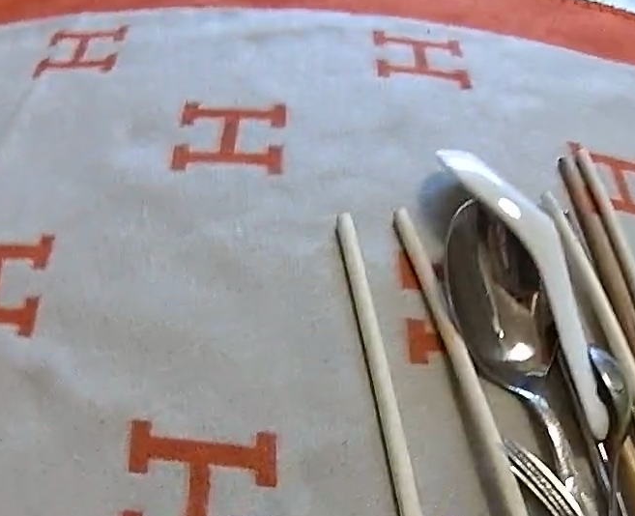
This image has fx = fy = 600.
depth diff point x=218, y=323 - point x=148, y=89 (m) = -0.07
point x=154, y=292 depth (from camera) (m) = 0.20
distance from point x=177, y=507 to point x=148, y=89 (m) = 0.19
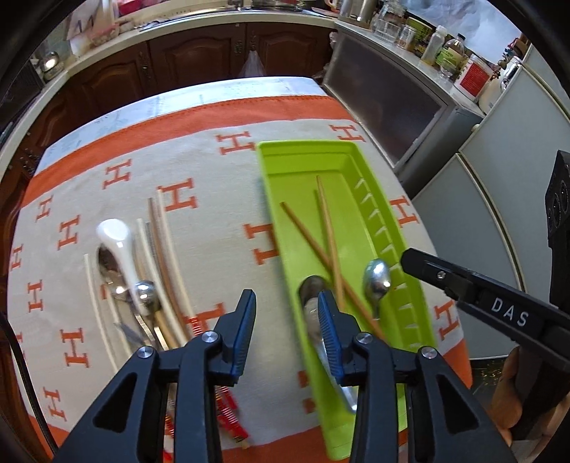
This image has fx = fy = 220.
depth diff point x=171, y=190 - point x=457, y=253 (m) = -0.23
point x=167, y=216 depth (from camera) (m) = 0.22
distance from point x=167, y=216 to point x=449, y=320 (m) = 0.36
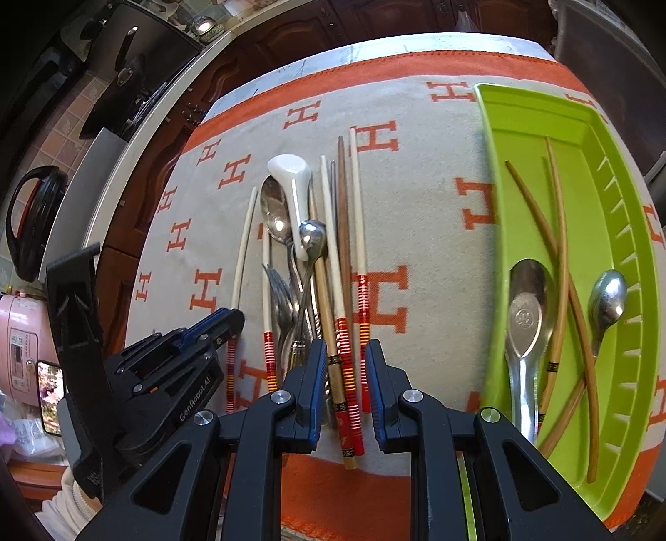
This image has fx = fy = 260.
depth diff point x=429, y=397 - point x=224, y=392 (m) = -0.12
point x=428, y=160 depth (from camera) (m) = 0.18
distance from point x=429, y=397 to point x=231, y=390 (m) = 0.18
